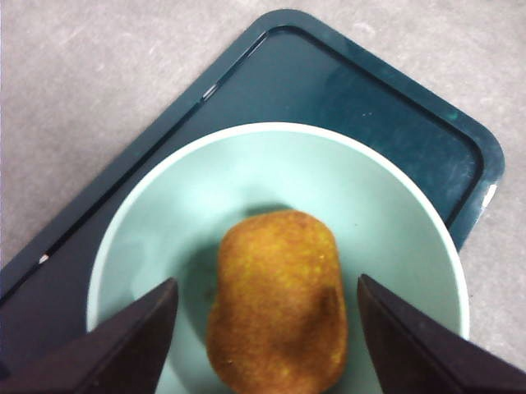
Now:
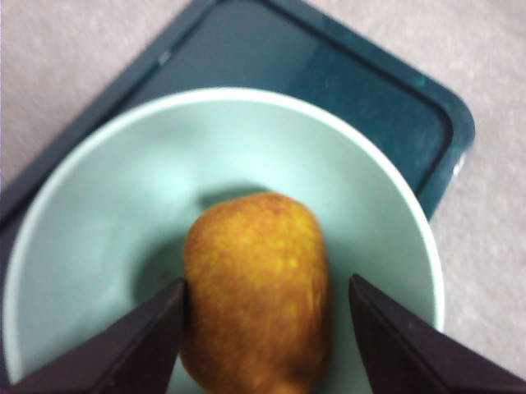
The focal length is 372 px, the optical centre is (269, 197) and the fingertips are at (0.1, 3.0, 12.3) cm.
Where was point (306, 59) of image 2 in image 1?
[344, 91]
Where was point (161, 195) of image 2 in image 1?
[202, 209]
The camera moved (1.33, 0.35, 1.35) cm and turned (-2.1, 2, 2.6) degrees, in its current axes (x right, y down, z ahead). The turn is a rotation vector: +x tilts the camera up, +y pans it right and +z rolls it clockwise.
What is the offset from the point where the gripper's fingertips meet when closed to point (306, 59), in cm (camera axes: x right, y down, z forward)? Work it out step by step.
Match in image 1: (344, 91)
Lens distortion: small
Without the rotation = (344, 91) rotated by (2.1, -2, -2.6) degrees = (326, 74)
Shift in x = 326 - 306 = 20 px
Pixels from centre = 326 - 269 = 57 px
Depth = (focal length · move right - pixels from centre · move ahead) / shift = (372 · 1.33 - 57 · 1.35) / 20 = (494.76 - 76.95) / 20 = 417.81 / 20 = 20.9 cm
Right of the camera = (x - centre x) · depth / focal length = (306 - 269) · 20.9 / 372 = 2.1 cm
Down from the camera = (y - centre y) · depth / focal length = (59 - 197) · 20.9 / 372 = -7.8 cm
Offset = (right, down, depth) - fingertips = (2.1, -7.8, 20.9) - (0.1, 3.0, 12.3) = (2.0, -10.8, 8.6) cm
If I closed now, would that point be between the fingertips? no
